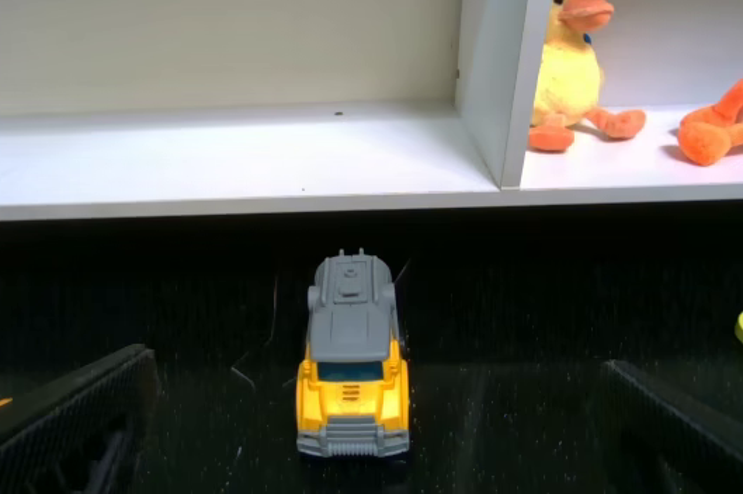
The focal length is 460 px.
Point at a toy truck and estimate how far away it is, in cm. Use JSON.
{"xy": [353, 396], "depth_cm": 22.0}
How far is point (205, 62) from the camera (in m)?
0.44
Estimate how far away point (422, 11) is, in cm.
40.8
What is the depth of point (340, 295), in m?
0.24
